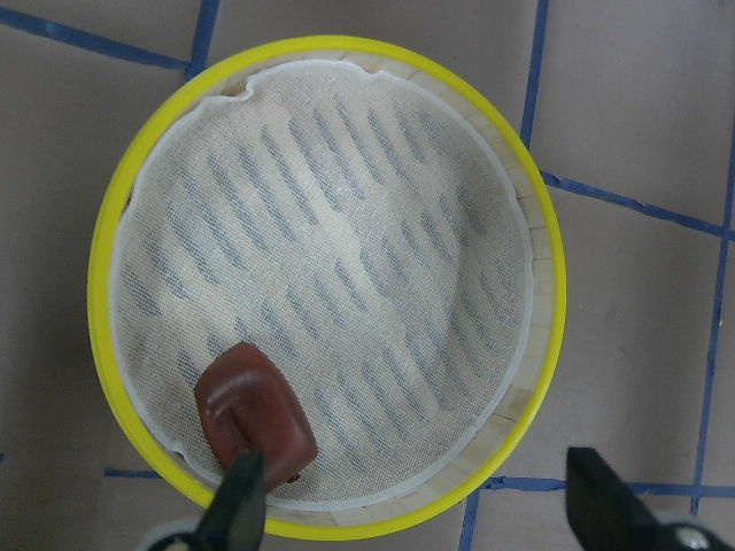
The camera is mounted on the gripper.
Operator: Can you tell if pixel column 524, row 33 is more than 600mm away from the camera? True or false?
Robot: false
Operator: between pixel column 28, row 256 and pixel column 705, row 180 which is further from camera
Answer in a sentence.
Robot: Pixel column 705, row 180 is the more distant one.
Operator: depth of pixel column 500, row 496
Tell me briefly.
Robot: Roughly 403mm from the viewpoint.
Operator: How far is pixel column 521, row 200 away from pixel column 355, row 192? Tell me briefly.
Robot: 87mm or so.
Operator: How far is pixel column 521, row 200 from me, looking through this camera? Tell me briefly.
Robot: Around 278mm.
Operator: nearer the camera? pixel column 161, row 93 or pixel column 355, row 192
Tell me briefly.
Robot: Should be pixel column 355, row 192.
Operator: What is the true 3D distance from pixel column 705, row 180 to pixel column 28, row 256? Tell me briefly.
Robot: ~536mm
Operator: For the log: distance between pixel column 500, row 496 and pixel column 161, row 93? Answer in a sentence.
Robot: I get 365mm.
